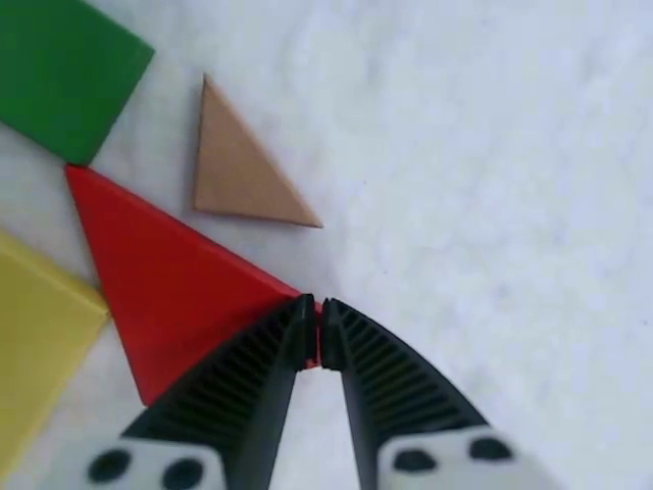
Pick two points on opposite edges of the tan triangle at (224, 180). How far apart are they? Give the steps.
True span ≈ 2.4 cm
Edge pixels: (192, 206), (264, 150)
Span in pixels = √((264 − 192)² + (206 − 150)²) = 91 px
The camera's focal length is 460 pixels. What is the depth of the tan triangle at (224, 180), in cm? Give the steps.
Distance = focal length × true span / span in pixels = 460 × 2.4 / 91 = 12.1 cm
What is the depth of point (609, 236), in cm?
14.0
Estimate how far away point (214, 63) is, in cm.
12.4
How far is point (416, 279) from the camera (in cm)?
13.8
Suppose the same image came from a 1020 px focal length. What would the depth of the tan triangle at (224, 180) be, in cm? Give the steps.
Distance = focal length × true span / span in pixels = 1020 × 2.4 / 91 = 26.9 cm
